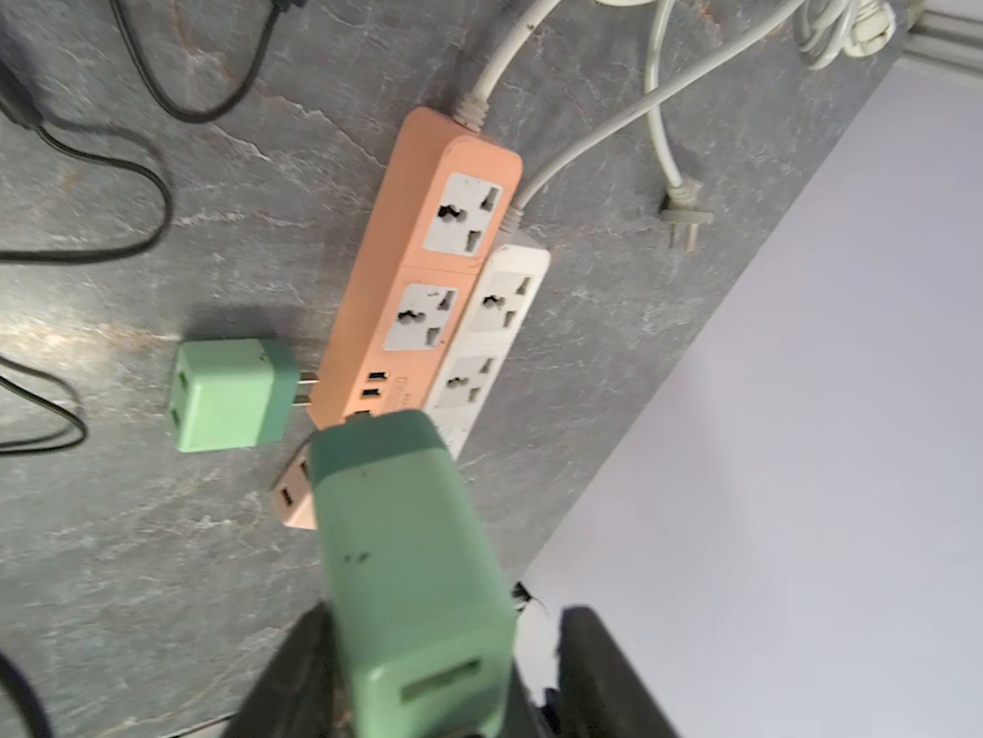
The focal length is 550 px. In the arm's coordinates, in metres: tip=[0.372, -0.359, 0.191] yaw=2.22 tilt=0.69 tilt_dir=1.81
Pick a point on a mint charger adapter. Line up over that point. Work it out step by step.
Mint charger adapter: pixel (408, 540)
Spot straight below the gripper: (152, 214)
Offset right in the image ≈ -0.001 m
Offset up in the image ≈ 0.026 m (as if seen from straight overhead; perspective puts the point's pixel below the landing spot)
Image right, in the arm's axes = (cos(yaw), sin(yaw)) = (cos(2.22), sin(2.22)) = (-0.605, 0.797)
Image up, in the arm's axes = (-sin(yaw), cos(yaw)) = (-0.797, -0.605)
Move = offset right × image right + offset up × image up = -0.001 × (-0.605, 0.797) + 0.026 × (-0.797, -0.605) = (-0.020, -0.017) m
Target = tip + move = (0.372, -0.359) + (-0.020, -0.017) = (0.352, -0.376) m
Length of the move = √((-0.020)² + (-0.017)²) = 0.026 m
Lined up before the move (within 0.02 m)? 0.026 ≥ 0.02, so no
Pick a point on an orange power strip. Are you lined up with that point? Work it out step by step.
Orange power strip: pixel (435, 268)
Spot straight below the gripper: (152, 214)
Offset right in the image ≈ 0.098 m
Offset up in the image ≈ -0.044 m
Image right, in the arm's axes = (cos(yaw), sin(yaw)) = (cos(2.22), sin(2.22)) = (-0.605, 0.797)
Image up, in the arm's axes = (-sin(yaw), cos(yaw)) = (-0.797, -0.605)
Move = offset right × image right + offset up × image up = 0.098 × (-0.605, 0.797) + (-0.044) × (-0.797, -0.605) = (-0.024, 0.105) m
Target = tip + move = (0.372, -0.359) + (-0.024, 0.105) = (0.348, -0.254) m
Length of the move = √((-0.024)² + 0.105²) = 0.108 m
Lined up (within 0.02 m)? 0.108 ≥ 0.02, so no
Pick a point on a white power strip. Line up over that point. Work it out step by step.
White power strip: pixel (497, 321)
Spot straight below the gripper: (152, 214)
Offset right in the image ≈ 0.140 m
Offset up in the image ≈ -0.095 m
Image right, in the arm's axes = (cos(yaw), sin(yaw)) = (cos(2.22), sin(2.22)) = (-0.605, 0.797)
Image up, in the arm's axes = (-sin(yaw), cos(yaw)) = (-0.797, -0.605)
Move = offset right × image right + offset up × image up = 0.140 × (-0.605, 0.797) + (-0.095) × (-0.797, -0.605) = (-0.009, 0.169) m
Target = tip + move = (0.372, -0.359) + (-0.009, 0.169) = (0.363, -0.190) m
Length of the move = √((-0.009)² + 0.169²) = 0.169 m
Lined up before the move (within 0.02 m)? 0.169 ≥ 0.02, so no
